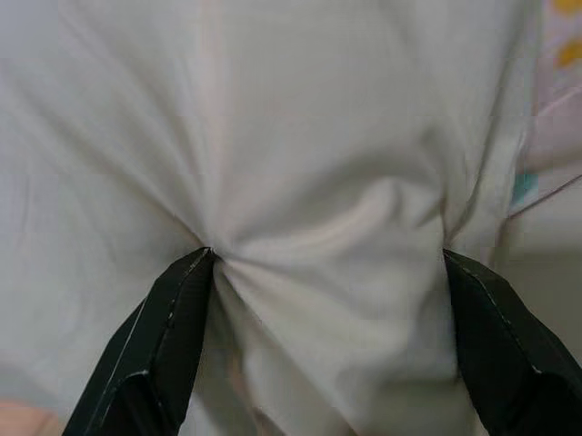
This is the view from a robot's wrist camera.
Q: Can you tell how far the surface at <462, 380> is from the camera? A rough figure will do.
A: 0.09 m
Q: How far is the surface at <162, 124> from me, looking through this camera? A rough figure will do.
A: 0.09 m
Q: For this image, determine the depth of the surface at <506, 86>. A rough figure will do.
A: 0.09 m
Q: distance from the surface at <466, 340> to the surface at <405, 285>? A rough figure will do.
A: 0.02 m
